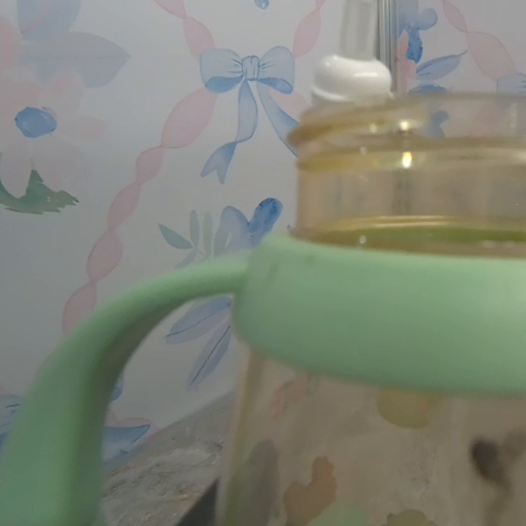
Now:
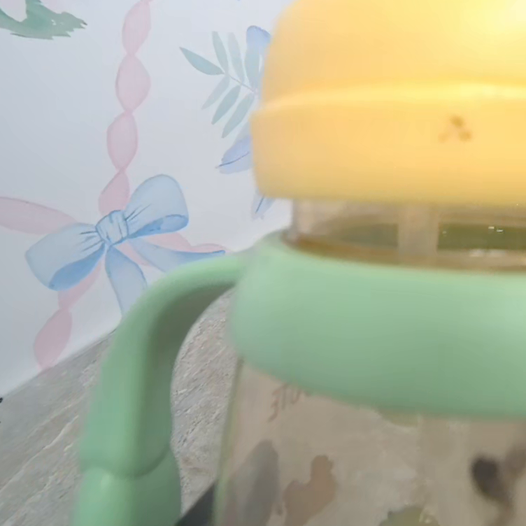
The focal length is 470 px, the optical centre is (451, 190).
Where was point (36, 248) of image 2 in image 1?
out of view
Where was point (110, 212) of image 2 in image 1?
hidden
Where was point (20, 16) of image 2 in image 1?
[19, 193]
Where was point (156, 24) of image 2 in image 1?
[141, 203]
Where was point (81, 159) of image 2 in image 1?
[32, 327]
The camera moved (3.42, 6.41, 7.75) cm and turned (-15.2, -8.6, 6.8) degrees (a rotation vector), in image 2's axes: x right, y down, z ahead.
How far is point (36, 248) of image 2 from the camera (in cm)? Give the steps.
In image 1: out of view, so can't triangulate
Depth ≈ 43.0 cm
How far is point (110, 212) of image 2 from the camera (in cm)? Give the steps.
In image 1: hidden, so can't triangulate
Depth ≈ 47.0 cm
